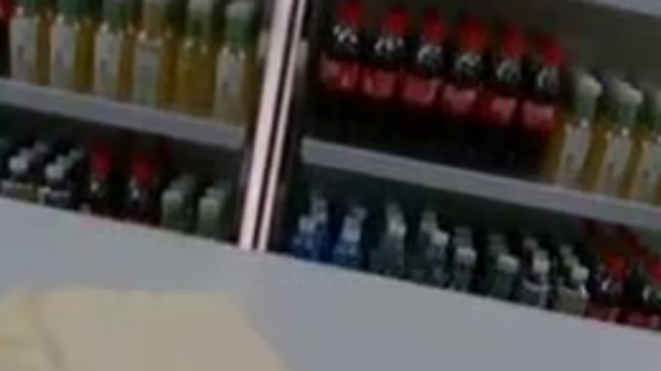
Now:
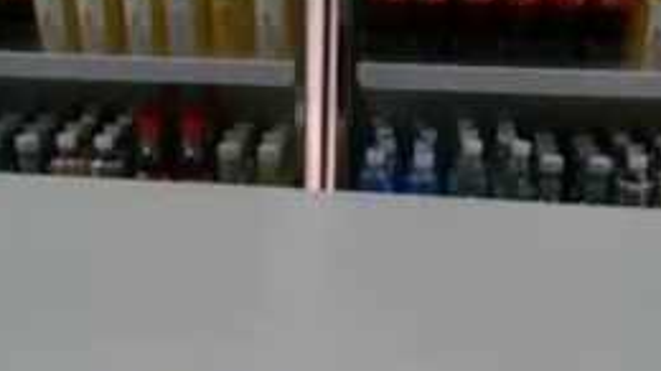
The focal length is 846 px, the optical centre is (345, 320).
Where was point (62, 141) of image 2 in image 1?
[14, 164]
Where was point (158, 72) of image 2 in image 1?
[117, 116]
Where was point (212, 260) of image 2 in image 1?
[158, 295]
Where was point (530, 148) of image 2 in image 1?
[447, 239]
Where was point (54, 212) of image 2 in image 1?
[24, 234]
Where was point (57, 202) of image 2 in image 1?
[26, 225]
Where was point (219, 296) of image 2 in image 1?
[162, 325]
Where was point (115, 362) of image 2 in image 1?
[71, 366]
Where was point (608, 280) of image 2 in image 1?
[482, 359]
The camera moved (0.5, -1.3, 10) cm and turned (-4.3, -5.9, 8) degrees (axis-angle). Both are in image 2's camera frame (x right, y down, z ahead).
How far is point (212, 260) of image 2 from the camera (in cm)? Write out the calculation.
Same point in image 1: (158, 295)
Lens distortion: small
Corrected for the turn = (158, 295) rotated by (4.3, 5.9, -8) degrees = (241, 252)
Disparity in x = 241 - 212 = 29 px
Pixels from centre = 241 - 345 = -104 px
Depth = (focal length * move right - pixels from centre * move ahead) / disparity = (846 * 0.5 - (-104) * 10) / 29 = (423 - (-1040)) / 29 = 1463 / 29 = 50.4 cm
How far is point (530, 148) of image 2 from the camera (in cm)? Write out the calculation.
Same point in image 1: (447, 239)
Lens distortion: small
Corrected for the turn = (447, 239) rotated by (4.3, 5.9, -8) degrees = (521, 152)
Disparity in x = 521 - 530 = -9 px, too small to triangulate
Depth: about 142.2 cm
